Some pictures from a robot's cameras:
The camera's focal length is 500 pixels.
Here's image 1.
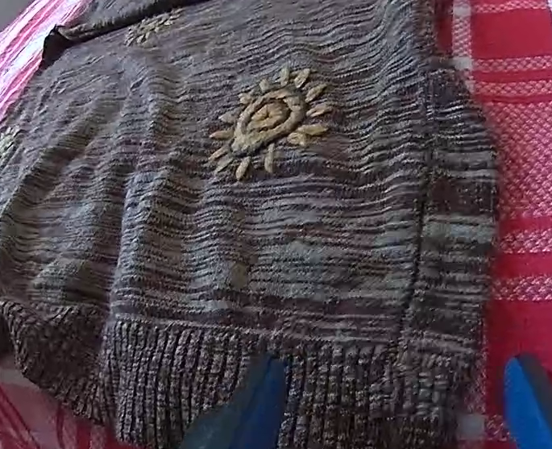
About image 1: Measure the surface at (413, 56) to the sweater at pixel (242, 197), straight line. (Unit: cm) 8.1
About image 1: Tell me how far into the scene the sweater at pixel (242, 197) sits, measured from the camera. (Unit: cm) 18.2
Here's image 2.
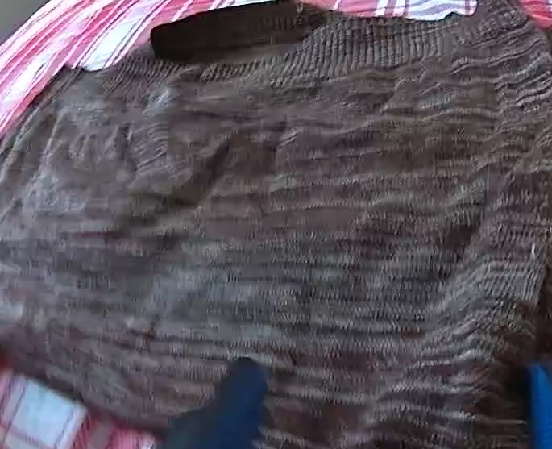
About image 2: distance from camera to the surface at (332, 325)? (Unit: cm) 16.3
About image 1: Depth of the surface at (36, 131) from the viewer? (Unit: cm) 33.4
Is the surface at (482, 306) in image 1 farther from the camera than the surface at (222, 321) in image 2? No.
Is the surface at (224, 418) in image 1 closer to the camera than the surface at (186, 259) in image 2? Yes.
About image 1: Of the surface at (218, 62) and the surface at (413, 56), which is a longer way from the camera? surface at (218, 62)
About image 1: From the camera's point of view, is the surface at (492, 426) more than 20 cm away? No.
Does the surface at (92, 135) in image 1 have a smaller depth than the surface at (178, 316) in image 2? No.
